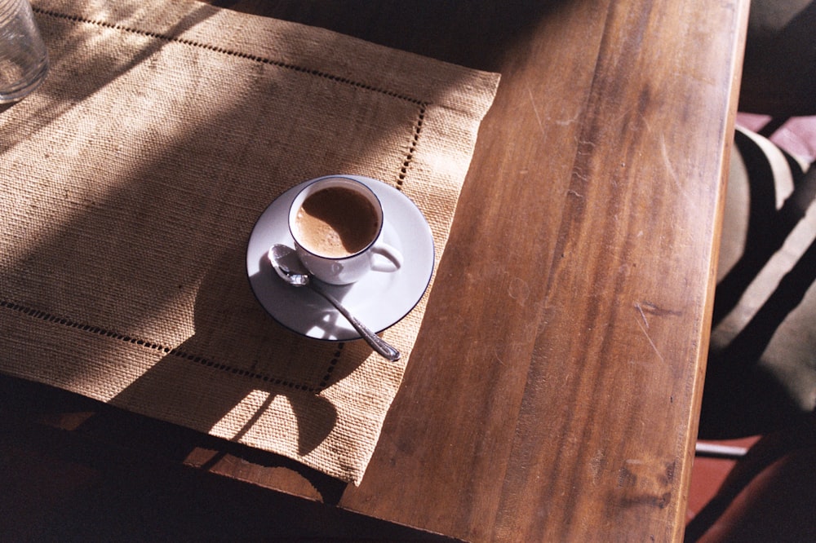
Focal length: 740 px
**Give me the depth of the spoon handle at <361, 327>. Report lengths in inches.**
18.4 in

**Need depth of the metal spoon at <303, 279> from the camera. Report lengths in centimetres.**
47.9 cm

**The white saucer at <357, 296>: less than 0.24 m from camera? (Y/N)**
N

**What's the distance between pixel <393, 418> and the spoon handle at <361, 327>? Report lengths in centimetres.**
6.6 cm

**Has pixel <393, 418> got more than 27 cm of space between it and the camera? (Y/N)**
Y

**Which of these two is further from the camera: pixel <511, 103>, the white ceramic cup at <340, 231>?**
pixel <511, 103>

